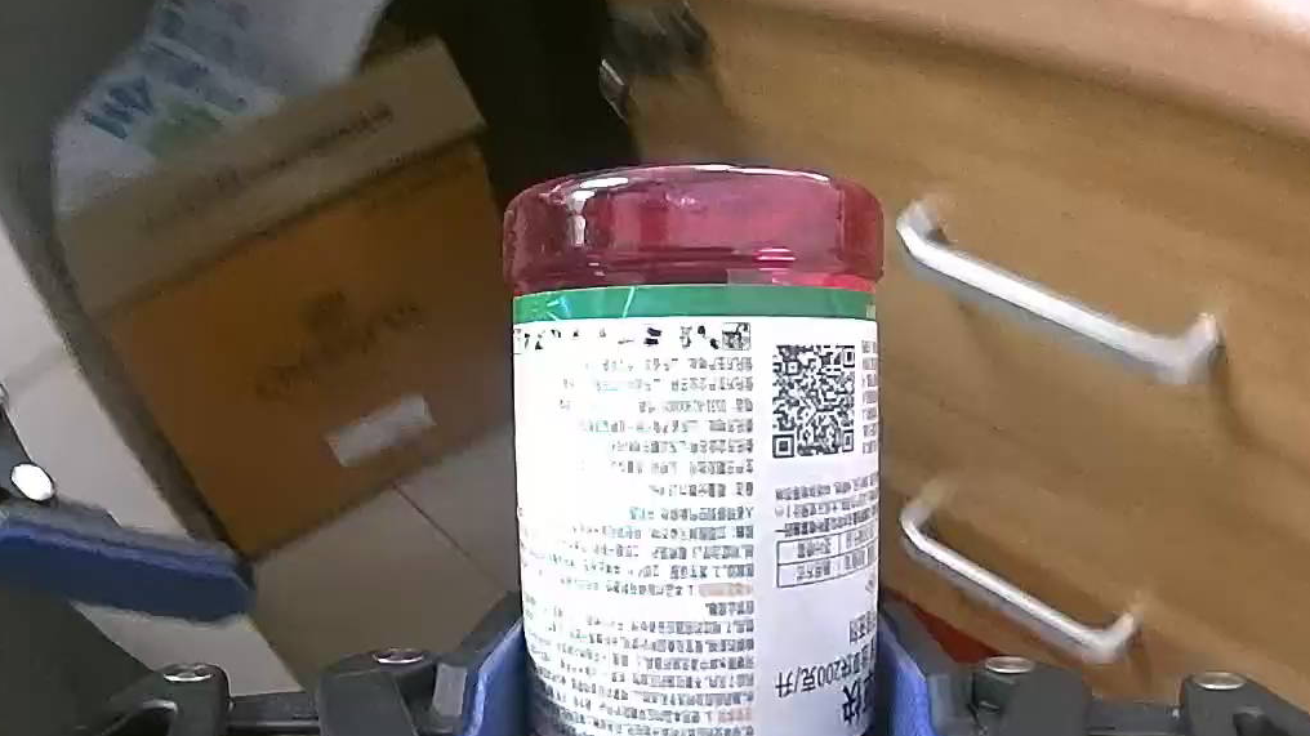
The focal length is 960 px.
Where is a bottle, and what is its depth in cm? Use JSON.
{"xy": [699, 382], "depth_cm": 9.4}
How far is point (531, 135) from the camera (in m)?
1.135
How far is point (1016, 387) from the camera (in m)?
0.302
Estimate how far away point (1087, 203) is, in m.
0.242
